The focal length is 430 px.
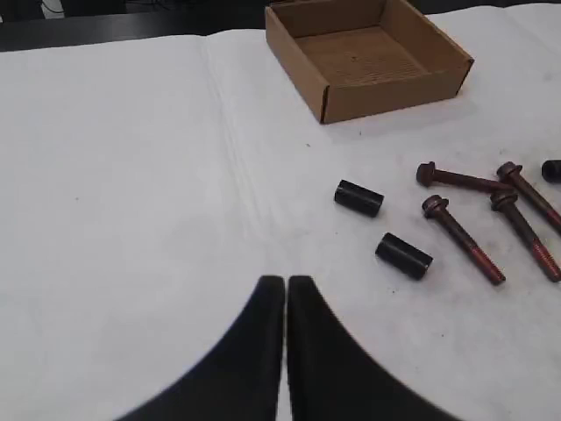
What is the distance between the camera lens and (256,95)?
16.47 inches

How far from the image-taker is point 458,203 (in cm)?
33.6

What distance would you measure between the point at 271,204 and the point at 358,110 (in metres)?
0.135

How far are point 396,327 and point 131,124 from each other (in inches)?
10.66

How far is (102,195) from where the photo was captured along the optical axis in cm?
32.3

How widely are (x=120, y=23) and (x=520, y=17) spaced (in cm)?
49.5

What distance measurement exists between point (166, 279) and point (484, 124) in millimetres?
315

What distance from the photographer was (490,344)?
261mm

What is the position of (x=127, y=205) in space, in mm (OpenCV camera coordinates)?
(-112, 10, 317)

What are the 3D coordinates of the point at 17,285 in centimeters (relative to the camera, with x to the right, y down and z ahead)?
(-16.3, 5.8, 27.0)

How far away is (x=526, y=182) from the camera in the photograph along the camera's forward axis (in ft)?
1.116

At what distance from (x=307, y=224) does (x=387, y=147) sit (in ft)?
0.375

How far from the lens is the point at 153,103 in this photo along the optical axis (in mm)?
402

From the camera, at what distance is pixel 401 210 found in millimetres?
328

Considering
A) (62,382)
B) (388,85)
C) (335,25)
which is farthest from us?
(335,25)

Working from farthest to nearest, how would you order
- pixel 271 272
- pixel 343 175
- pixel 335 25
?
pixel 335 25 > pixel 343 175 > pixel 271 272

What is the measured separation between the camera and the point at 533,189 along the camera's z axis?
0.336 m

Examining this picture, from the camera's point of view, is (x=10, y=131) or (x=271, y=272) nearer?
(x=271, y=272)

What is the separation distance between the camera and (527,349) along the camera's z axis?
0.260 m

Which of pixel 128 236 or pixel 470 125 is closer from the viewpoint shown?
pixel 128 236

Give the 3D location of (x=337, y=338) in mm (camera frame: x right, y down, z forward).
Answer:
(11, 28, 84)

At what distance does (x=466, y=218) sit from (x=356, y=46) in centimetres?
25.0
